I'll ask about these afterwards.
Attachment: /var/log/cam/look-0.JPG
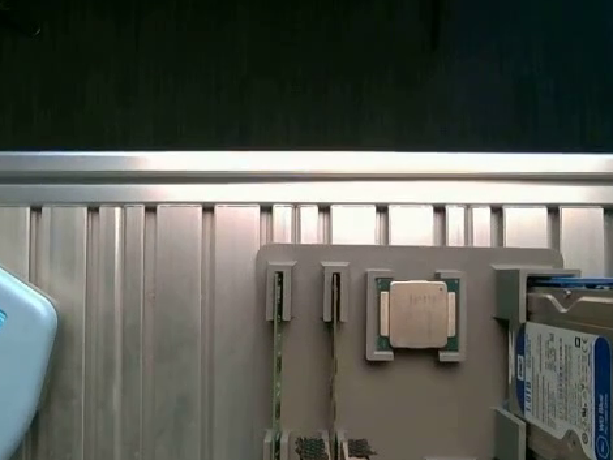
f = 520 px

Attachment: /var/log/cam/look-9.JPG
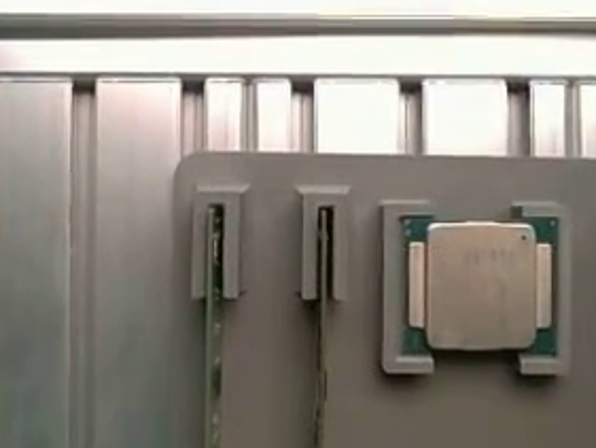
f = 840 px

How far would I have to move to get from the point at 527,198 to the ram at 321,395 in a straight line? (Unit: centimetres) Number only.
10.1
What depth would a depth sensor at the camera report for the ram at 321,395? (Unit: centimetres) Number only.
28.6
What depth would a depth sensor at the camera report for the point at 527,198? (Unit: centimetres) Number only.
30.1
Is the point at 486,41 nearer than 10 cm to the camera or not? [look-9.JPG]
No
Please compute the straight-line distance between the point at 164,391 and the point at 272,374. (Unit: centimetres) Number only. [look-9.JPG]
4.0
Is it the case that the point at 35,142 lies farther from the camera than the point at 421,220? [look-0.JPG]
Yes
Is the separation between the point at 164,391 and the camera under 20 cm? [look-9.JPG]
No
